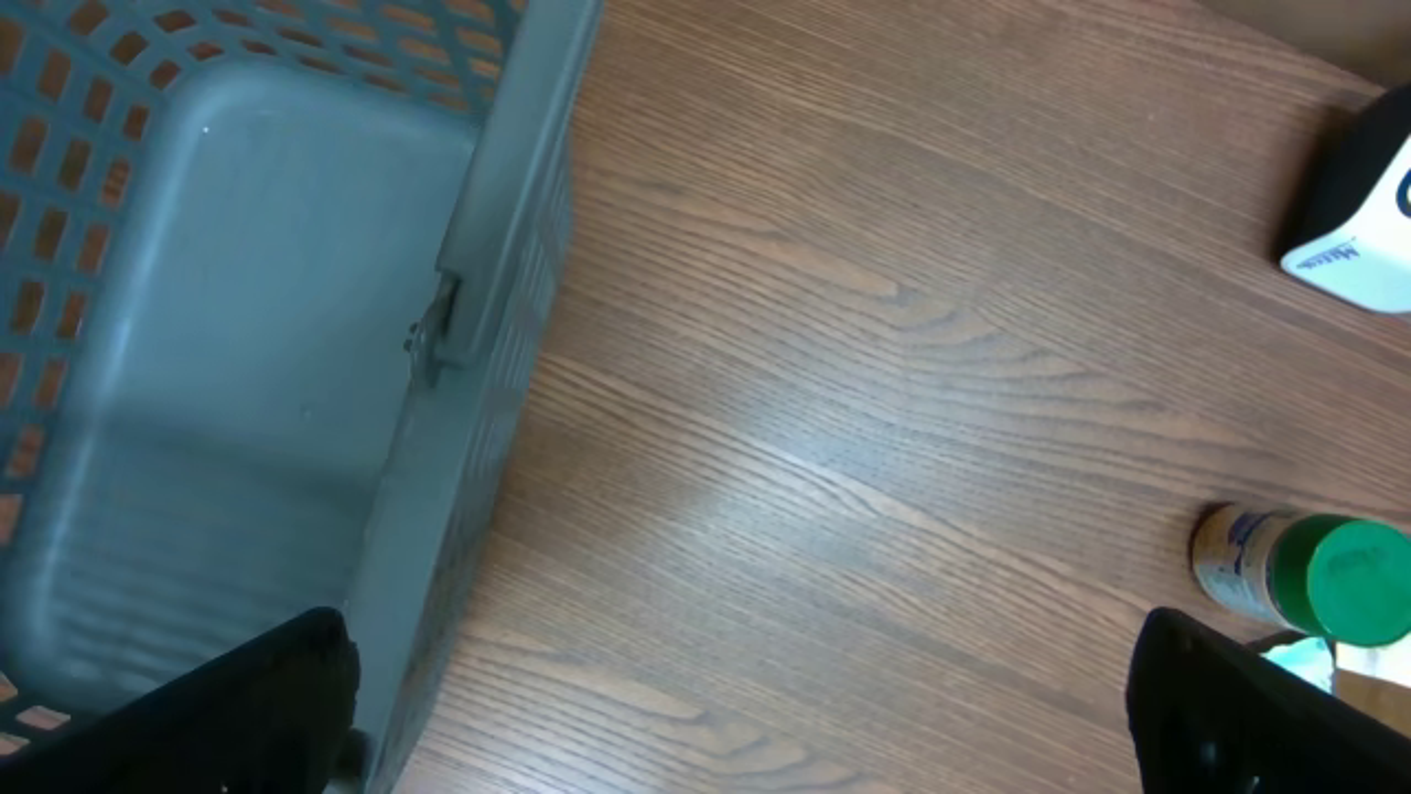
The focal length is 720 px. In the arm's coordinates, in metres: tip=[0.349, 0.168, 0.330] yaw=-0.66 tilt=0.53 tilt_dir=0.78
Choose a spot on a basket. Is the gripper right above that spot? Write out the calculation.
Basket: at (287, 201)
Going straight down, the gripper lands at: (665, 491)
Gap right in the picture ≈ -0.217 m
Gap up in the picture ≈ 0.164 m
Picture right, in the arm's axes = (cos(yaw), sin(yaw)) = (cos(-0.66), sin(-0.66)) = (0.790, -0.613)
Picture up, in the arm's axes = (-sin(yaw), cos(yaw)) = (0.613, 0.790)
Move = gap right × picture right + gap up × picture up = -0.217 × (0.790, -0.613) + 0.164 × (0.613, 0.790) = (-0.071, 0.263) m
Goal = tip + move = (0.349, 0.168) + (-0.071, 0.263) = (0.278, 0.431) m
Length of the move = √((-0.071)² + 0.263²) = 0.272 m
Lined up (within 0.02 m)? 0.272 ≥ 0.02, so no
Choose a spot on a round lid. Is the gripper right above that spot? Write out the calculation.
Round lid: at (1354, 576)
Going straight down, the gripper lands at: (665, 491)
Gap right in the picture ≈ 0.354 m
Gap up in the picture ≈ -0.038 m
Picture right, in the arm's axes = (cos(yaw), sin(yaw)) = (cos(-0.66), sin(-0.66)) = (0.790, -0.613)
Picture up, in the arm's axes = (-sin(yaw), cos(yaw)) = (0.613, 0.790)
Move = gap right × picture right + gap up × picture up = 0.354 × (0.790, -0.613) + (-0.038) × (0.613, 0.790) = (0.256, -0.247) m
Goal = tip + move = (0.349, 0.168) + (0.256, -0.247) = (0.605, -0.079) m
Length of the move = √(0.256² + (-0.247)²) = 0.356 m
Lined up (within 0.02 m)? 0.356 ≥ 0.02, so no
